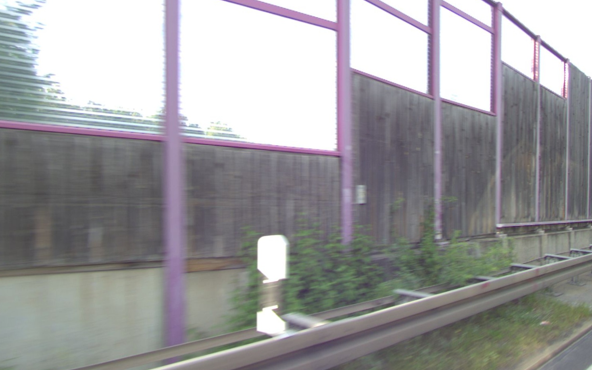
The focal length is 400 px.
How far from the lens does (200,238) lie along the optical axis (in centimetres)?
391

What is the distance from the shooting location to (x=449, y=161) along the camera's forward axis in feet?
20.3

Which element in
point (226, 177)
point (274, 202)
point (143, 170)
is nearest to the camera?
point (143, 170)

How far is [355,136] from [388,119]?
713 millimetres

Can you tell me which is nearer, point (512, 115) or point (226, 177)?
point (226, 177)

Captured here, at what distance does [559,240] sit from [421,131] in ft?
18.4

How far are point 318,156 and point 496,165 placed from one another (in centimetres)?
426

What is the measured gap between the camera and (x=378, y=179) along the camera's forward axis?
5.09m

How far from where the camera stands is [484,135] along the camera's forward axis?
690 cm

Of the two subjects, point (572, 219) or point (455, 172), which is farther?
point (572, 219)

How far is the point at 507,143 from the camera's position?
7482 mm

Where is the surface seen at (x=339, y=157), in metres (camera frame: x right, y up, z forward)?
(0.53, 0.32, 4.83)

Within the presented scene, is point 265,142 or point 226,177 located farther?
point 265,142

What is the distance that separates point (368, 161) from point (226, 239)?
2048 millimetres

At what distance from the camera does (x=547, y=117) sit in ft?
28.6

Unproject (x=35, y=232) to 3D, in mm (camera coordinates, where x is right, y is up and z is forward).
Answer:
(-2126, -376, 3318)

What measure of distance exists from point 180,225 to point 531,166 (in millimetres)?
7446

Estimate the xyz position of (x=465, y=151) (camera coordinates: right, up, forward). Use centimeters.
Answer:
(278, 52, 652)

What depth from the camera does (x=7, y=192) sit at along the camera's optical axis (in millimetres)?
3279

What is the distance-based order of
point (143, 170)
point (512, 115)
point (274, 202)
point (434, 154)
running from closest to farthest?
1. point (143, 170)
2. point (274, 202)
3. point (434, 154)
4. point (512, 115)

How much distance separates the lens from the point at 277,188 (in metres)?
4.35

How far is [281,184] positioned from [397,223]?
6.20 feet

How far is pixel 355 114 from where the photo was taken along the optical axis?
4.88 m
